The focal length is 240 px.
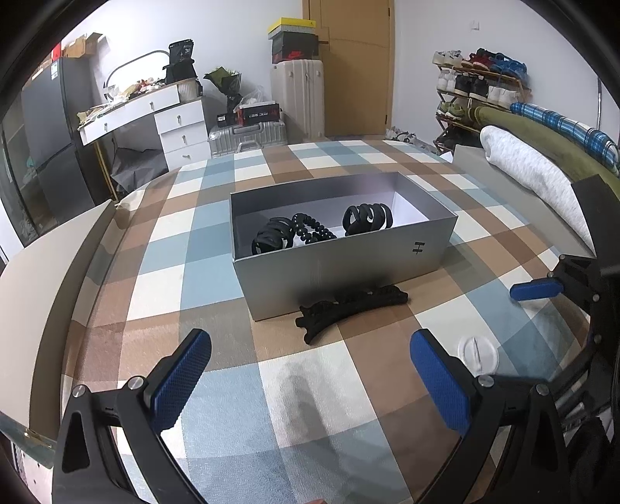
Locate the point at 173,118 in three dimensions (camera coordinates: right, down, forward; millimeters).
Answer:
(-901, -960, 1156)

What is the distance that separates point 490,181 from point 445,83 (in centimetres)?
129.4

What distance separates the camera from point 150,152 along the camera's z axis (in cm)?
145.9

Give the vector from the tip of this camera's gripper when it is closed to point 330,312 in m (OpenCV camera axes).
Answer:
(0.015, 0.000, 0.044)

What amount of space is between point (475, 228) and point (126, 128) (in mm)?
2367

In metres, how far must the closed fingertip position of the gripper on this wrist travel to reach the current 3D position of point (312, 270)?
0.04

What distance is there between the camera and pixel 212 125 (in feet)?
4.74

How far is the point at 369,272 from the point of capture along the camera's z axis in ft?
0.60

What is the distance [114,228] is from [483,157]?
0.70m

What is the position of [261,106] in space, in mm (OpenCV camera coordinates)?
(-286, -929, 1153)

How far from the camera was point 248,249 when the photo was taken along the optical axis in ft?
0.78

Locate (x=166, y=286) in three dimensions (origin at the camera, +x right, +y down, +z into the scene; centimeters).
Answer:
(-14.5, 2.2, 20.9)

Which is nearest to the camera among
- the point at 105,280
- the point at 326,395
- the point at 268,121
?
the point at 326,395

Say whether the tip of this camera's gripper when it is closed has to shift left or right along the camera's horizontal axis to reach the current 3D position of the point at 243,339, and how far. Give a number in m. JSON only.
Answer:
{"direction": "left", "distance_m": 0.050}

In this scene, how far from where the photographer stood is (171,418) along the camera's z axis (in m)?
0.06

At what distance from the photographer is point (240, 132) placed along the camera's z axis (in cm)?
120.5

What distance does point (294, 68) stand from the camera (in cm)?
114.9

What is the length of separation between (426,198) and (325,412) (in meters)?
0.20

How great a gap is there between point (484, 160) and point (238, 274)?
518mm

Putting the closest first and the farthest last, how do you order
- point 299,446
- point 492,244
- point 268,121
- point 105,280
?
point 299,446 < point 105,280 < point 492,244 < point 268,121

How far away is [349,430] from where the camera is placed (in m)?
0.12

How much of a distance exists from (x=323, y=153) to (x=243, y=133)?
1.01 metres

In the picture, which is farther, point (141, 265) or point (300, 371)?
point (141, 265)

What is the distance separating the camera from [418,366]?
9.7cm

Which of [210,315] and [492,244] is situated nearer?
[210,315]

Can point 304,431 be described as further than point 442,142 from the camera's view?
No

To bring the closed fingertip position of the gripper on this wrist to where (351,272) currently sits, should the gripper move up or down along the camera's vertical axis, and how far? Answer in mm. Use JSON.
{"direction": "up", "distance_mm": 29}
